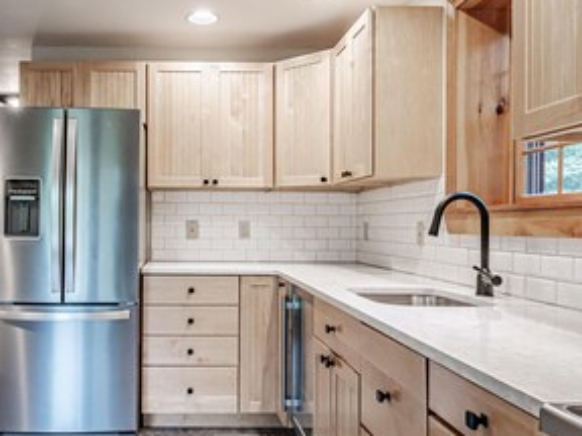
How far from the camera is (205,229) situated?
380cm

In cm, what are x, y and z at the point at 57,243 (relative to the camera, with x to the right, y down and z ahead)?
(-124, 13, 285)

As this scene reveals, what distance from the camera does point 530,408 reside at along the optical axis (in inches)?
35.5

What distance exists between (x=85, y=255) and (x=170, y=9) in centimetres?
144

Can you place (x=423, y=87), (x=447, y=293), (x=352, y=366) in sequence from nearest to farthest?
1. (x=352, y=366)
2. (x=447, y=293)
3. (x=423, y=87)

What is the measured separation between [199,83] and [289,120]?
610 mm

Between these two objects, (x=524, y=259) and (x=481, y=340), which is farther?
(x=524, y=259)

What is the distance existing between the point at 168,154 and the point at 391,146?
4.65 feet

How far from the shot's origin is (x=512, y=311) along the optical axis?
1.81 metres

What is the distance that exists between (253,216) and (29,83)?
1.69 m

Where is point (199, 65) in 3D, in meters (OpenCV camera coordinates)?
(-0.59, -0.95, 3.50)

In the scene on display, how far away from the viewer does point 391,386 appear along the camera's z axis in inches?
60.0

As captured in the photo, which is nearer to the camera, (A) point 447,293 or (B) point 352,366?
(B) point 352,366

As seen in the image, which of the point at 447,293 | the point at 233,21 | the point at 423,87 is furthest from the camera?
the point at 233,21

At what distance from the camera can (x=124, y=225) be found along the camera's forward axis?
2947 millimetres

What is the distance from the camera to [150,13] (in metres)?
3.15

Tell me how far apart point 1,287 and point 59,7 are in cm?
157

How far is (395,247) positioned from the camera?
3275 millimetres

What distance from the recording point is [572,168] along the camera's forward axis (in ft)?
6.80

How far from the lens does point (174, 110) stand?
11.4ft

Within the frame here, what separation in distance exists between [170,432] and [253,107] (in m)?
2.01

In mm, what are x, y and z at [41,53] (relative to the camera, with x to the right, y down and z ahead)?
(-1733, -1138, 3723)
